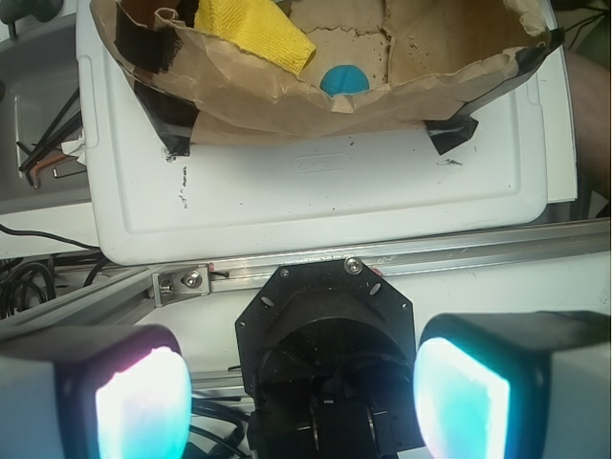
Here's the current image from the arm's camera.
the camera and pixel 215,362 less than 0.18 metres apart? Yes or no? No
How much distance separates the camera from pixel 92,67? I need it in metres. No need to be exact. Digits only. 0.28
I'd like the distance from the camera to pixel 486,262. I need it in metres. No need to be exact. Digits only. 0.27
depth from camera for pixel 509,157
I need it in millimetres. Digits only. 268
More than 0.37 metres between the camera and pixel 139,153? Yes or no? No
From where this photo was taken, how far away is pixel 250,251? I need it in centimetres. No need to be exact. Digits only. 27
